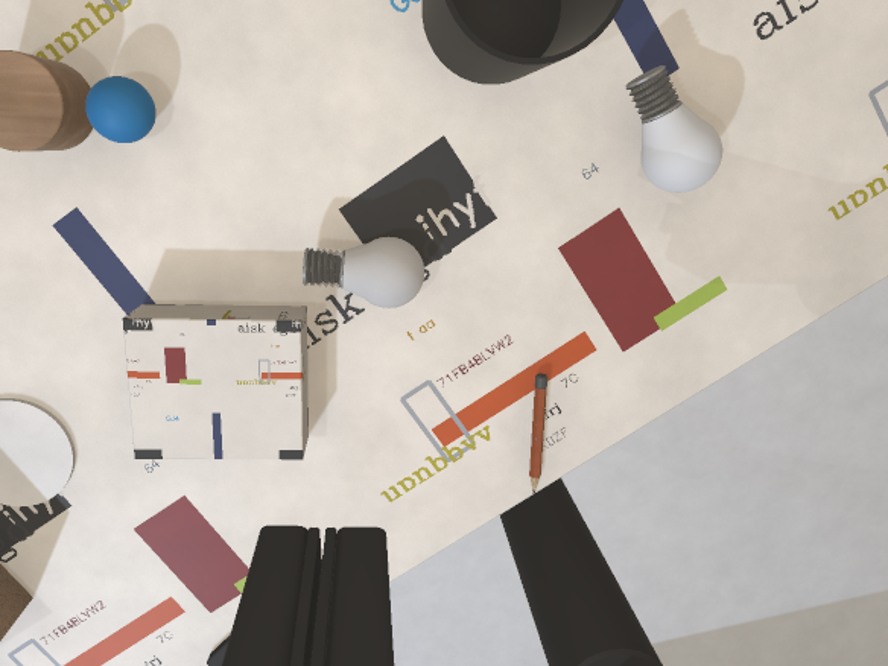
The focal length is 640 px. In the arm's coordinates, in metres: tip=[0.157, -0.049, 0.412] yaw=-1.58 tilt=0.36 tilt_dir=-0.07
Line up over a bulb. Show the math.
Bulb: pixel (370, 271)
Where the gripper would land: (364, 248)
Gap right in the picture ≈ 0.004 m
Gap up in the picture ≈ -0.012 m
Picture right, in the arm's axes = (cos(yaw), sin(yaw)) = (cos(-1.58), sin(-1.58)) = (-0.009, -1.000)
Picture up, in the arm's axes = (-sin(yaw), cos(yaw)) = (1.000, -0.009)
Move = gap right × picture right + gap up × picture up = 0.004 × (-0.009, -1.000) + (-0.012) × (1.000, -0.009) = (-0.012, -0.004) m
Goal = tip + move = (0.157, -0.049) + (-0.012, -0.004) = (0.145, -0.053) m
Length of the move = √((-0.012)² + (-0.004)²) = 0.013 m
Lined up to begin with (within 0.02 m)? 0.013 < 0.02, so yes
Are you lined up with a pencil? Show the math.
Pencil: pixel (537, 429)
Where the gripper would land: (364, 248)
Gap right in the picture ≈ 0.129 m
Gap up in the picture ≈ -0.135 m
Picture right, in the arm's axes = (cos(yaw), sin(yaw)) = (cos(-1.58), sin(-1.58)) = (-0.009, -1.000)
Picture up, in the arm's axes = (-sin(yaw), cos(yaw)) = (1.000, -0.009)
Move = gap right × picture right + gap up × picture up = 0.129 × (-0.009, -1.000) + (-0.135) × (1.000, -0.009) = (-0.136, -0.128) m
Goal = tip + move = (0.157, -0.049) + (-0.136, -0.128) = (0.021, -0.177) m
Length of the move = √((-0.136)² + (-0.128)²) = 0.187 m
Lined up (within 0.02 m)? 0.187 ≥ 0.02, so no
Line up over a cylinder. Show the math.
Cylinder: pixel (26, 102)
Where the gripper would land: (364, 248)
Gap right in the picture ≈ -0.195 m
Gap up in the picture ≈ 0.083 m
Picture right, in the arm's axes = (cos(yaw), sin(yaw)) = (cos(-1.58), sin(-1.58)) = (-0.009, -1.000)
Picture up, in the arm's axes = (-sin(yaw), cos(yaw)) = (1.000, -0.009)
Move = gap right × picture right + gap up × picture up = -0.195 × (-0.009, -1.000) + 0.083 × (1.000, -0.009) = (0.085, 0.194) m
Goal = tip + move = (0.157, -0.049) + (0.085, 0.194) = (0.242, 0.145) m
Length of the move = √(0.085² + 0.194²) = 0.212 m
Lined up to begin with (within 0.02 m)? 0.212 ≥ 0.02, so no
